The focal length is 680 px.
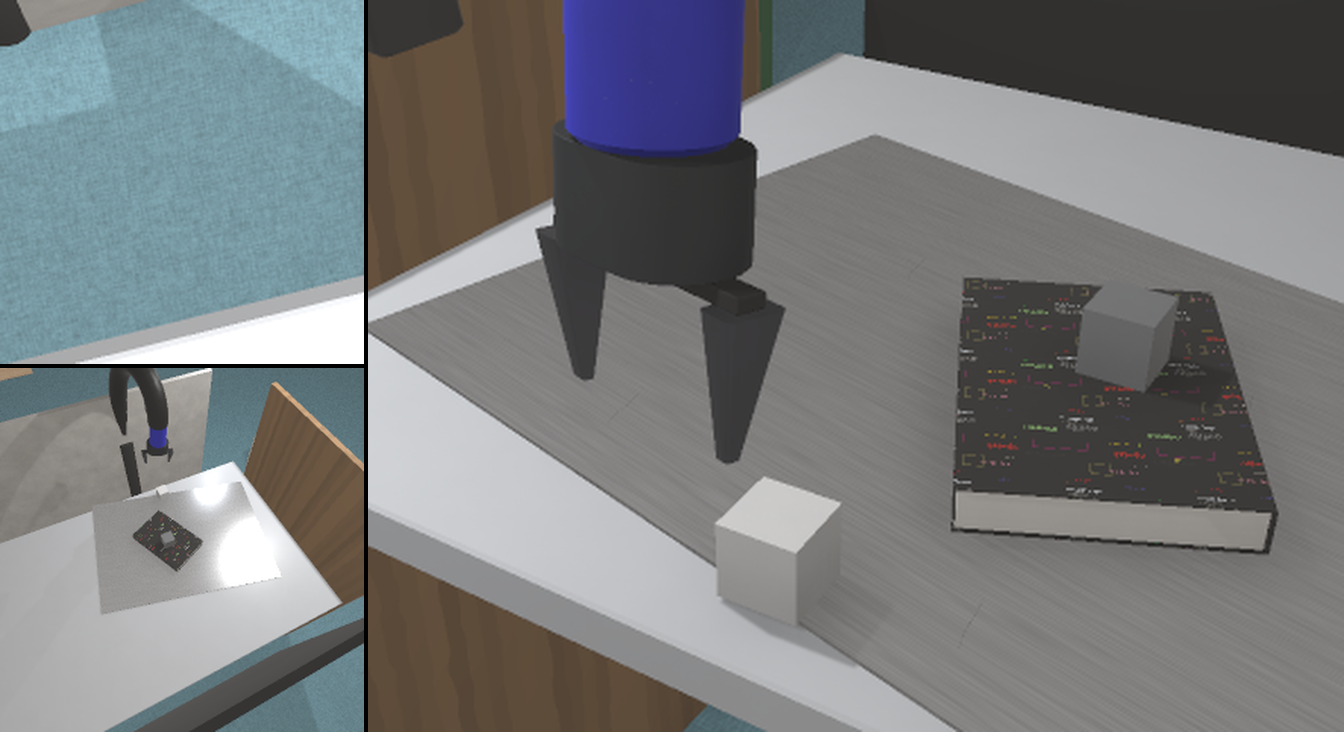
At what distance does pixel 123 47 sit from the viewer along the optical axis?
3.304 ft

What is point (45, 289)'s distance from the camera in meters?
1.01

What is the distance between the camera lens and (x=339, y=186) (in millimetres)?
1063

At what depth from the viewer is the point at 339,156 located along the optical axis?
3.479 ft

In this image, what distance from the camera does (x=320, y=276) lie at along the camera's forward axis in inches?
41.98

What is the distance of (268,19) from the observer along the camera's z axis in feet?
3.40
